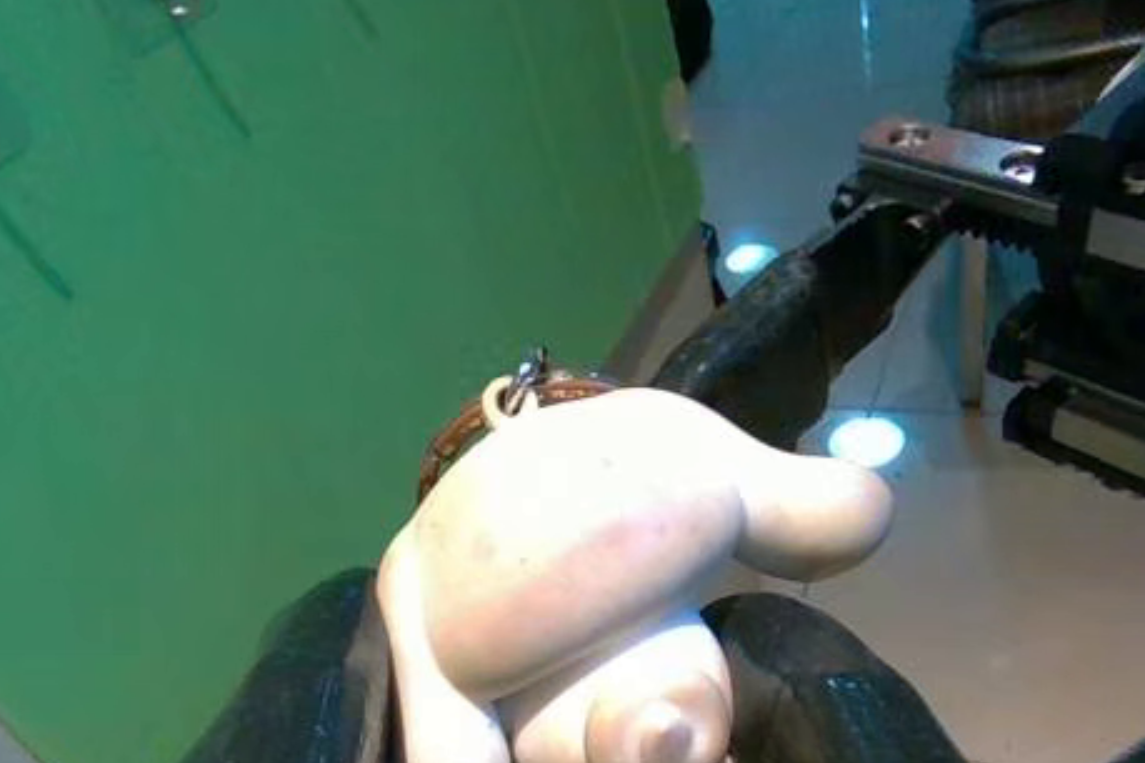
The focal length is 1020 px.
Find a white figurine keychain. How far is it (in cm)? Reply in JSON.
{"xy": [563, 551], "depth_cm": 8.2}
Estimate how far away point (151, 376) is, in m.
0.37
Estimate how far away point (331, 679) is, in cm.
7.6
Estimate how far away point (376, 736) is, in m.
0.08
